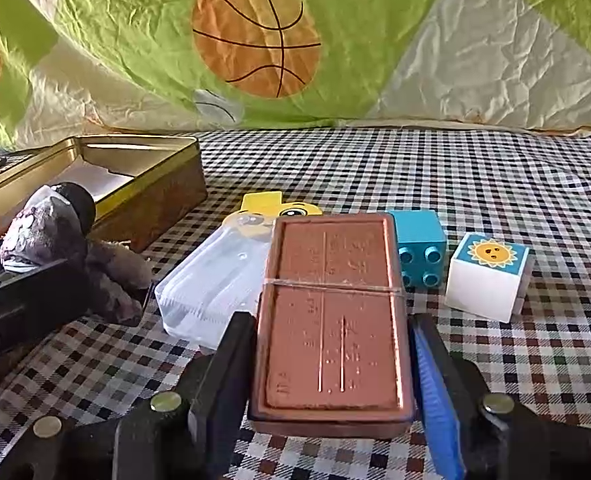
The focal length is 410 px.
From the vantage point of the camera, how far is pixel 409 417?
0.304ft

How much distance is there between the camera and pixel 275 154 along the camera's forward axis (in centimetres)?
44.1

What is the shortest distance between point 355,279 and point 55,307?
0.296ft

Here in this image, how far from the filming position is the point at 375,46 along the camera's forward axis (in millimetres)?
422

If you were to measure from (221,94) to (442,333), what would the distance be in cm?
41.0

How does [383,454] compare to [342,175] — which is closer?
[383,454]

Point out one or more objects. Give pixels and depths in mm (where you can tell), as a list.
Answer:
- white sun block (489, 274): 189 mm
- blue block (418, 248): 219 mm
- copper-coloured flat tin (335, 325): 112 mm
- yellow block (268, 207)
- clear plastic case (209, 284)

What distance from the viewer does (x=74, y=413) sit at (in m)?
0.166

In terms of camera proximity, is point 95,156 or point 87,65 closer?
point 95,156

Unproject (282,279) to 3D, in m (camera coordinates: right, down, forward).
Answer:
(-0.004, 0.012, 0.125)

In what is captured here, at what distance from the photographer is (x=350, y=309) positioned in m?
0.115

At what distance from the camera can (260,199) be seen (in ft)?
0.965

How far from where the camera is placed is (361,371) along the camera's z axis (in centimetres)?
10.2

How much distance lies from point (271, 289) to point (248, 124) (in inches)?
17.30

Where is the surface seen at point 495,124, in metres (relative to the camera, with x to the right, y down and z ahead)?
(0.243, -0.140, 0.446)

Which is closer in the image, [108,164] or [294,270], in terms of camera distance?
[294,270]

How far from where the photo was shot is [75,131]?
1.859 ft

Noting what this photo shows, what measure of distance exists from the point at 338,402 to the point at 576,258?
224 millimetres
